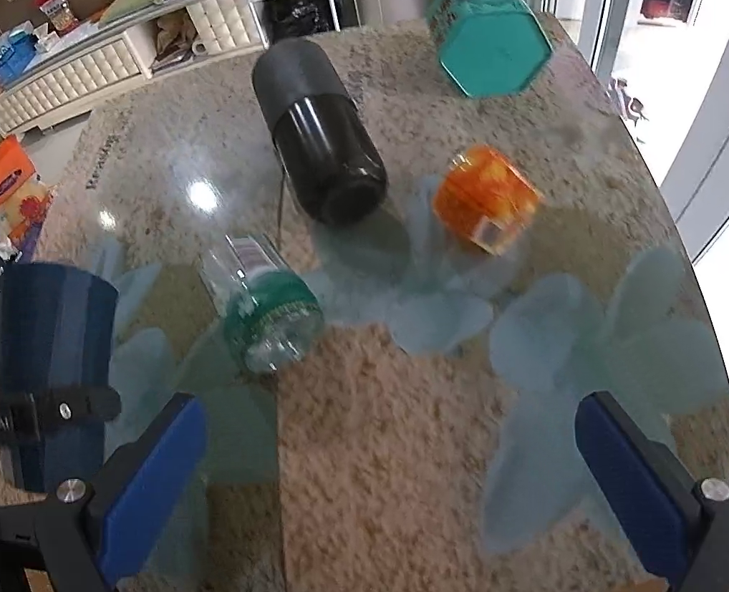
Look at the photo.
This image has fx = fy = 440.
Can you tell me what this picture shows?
A gripper with blue pads reaches over a speckled stone tabletop with a pale flower pattern, where several bottles and containers are scattered.

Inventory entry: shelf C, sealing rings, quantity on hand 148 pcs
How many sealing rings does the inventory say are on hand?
The inventory lists 148 pcs of sealing rings on hand.

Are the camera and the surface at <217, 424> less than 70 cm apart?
Yes.

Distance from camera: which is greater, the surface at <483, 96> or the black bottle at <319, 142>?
The surface at <483, 96>.

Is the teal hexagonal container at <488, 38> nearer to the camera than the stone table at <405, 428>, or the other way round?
The stone table.

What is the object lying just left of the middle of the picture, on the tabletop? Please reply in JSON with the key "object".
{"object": "clear plastic bottle with a green label"}

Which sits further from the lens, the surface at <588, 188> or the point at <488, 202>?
The surface at <588, 188>.

